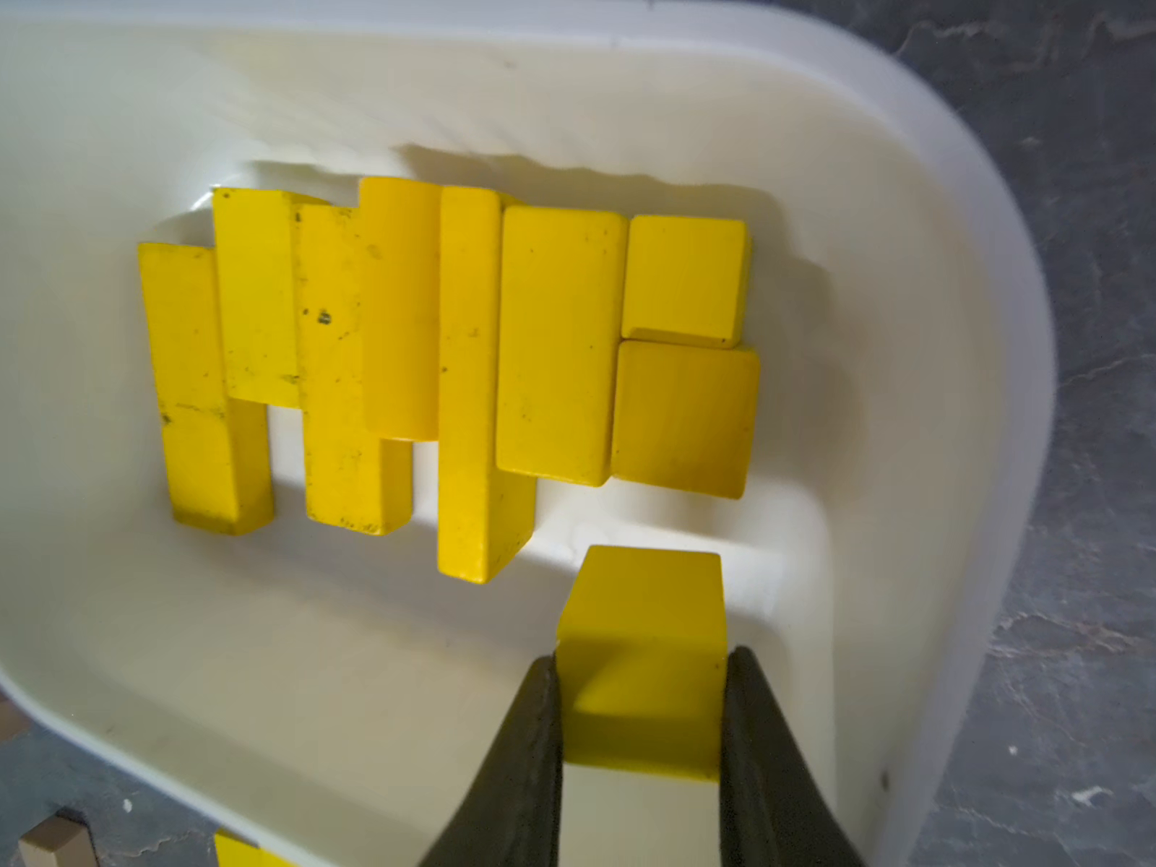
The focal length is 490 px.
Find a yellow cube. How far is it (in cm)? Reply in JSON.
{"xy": [644, 601], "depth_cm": 9.5}
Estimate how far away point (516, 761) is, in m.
0.068
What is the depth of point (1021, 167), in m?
0.110
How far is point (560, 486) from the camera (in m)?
0.152
